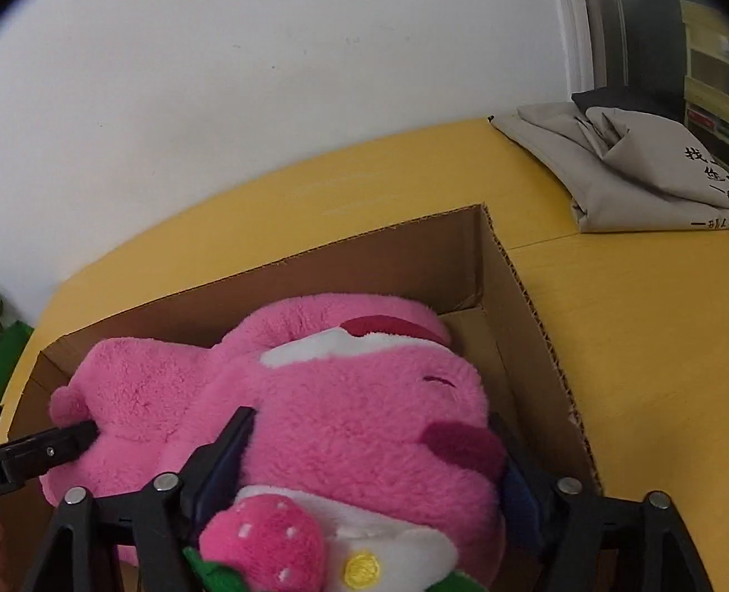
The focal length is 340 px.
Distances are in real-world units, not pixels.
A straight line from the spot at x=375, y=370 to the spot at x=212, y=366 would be 4 inches long.
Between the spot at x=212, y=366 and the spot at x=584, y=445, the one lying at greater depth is the spot at x=212, y=366.
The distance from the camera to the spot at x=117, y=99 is 18 inches.
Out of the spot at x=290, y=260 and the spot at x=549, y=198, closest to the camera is the spot at x=290, y=260.
